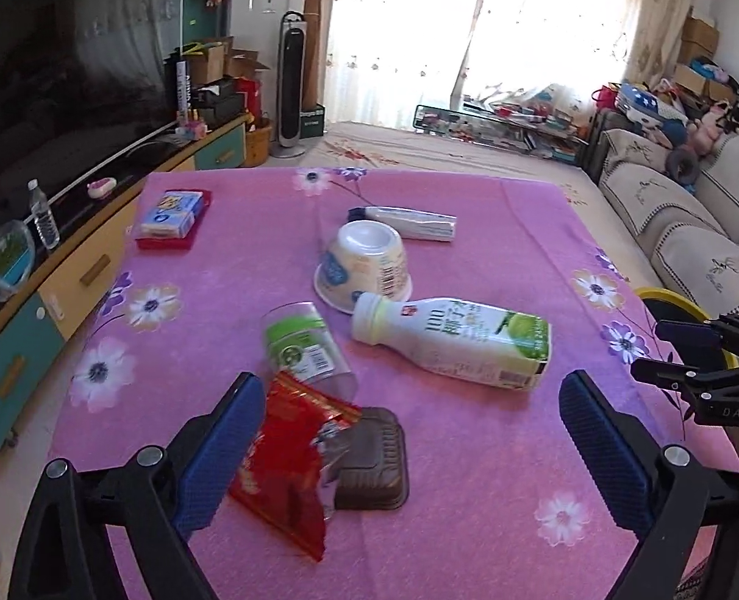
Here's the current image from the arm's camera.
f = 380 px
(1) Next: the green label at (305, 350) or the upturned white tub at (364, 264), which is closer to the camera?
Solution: Going with the green label.
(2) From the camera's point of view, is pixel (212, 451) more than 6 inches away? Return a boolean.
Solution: False
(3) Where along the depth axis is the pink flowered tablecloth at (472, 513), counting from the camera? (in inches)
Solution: Roughly 8.1 inches from the viewpoint.
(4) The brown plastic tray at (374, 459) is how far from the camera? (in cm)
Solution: I'd say 20.5 centimetres.
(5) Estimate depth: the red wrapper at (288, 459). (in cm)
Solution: Somewhere near 17.1 centimetres.
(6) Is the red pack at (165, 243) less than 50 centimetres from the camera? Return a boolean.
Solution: True
